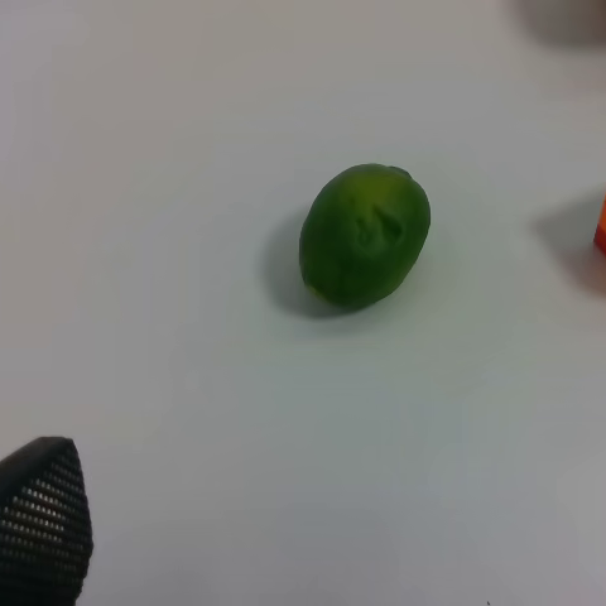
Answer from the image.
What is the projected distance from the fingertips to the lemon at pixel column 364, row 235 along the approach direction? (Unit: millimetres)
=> About 201 millimetres
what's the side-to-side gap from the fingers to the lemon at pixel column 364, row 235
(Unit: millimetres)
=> Left by 7 millimetres
